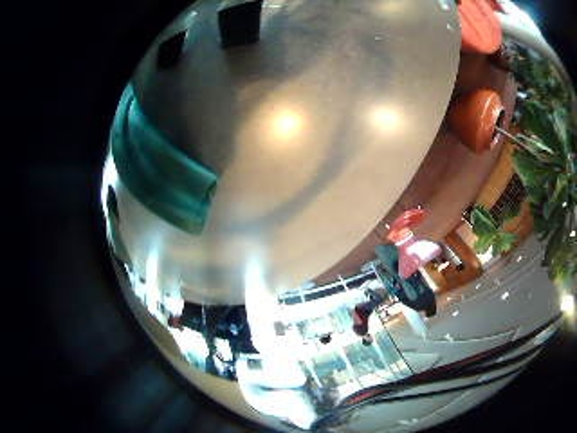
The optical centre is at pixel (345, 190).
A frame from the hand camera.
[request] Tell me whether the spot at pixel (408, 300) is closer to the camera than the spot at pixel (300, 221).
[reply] nope
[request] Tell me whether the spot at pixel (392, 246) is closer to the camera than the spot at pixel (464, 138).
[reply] nope
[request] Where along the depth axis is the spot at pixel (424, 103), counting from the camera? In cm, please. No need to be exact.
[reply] 8cm
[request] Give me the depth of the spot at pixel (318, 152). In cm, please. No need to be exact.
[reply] 7cm
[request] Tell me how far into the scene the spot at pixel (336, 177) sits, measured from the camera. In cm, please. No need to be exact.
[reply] 9cm
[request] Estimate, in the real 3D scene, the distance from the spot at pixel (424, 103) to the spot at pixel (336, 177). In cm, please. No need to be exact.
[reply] 8cm
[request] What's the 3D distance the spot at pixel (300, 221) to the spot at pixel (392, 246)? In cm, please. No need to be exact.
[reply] 251cm
